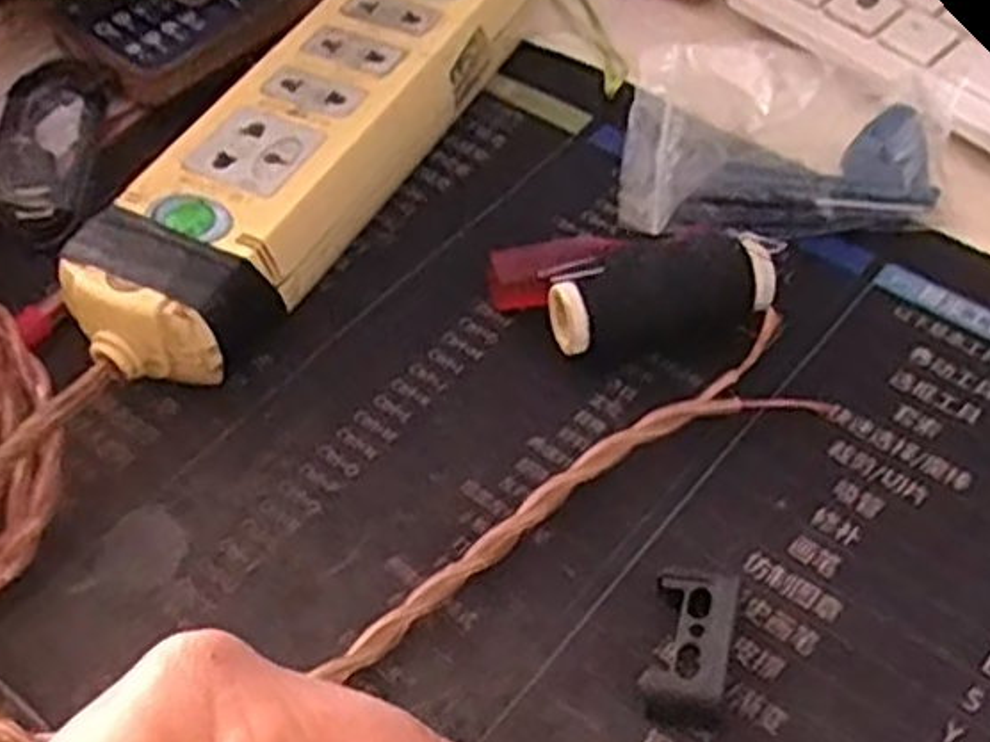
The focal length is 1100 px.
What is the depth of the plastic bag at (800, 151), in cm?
35.4
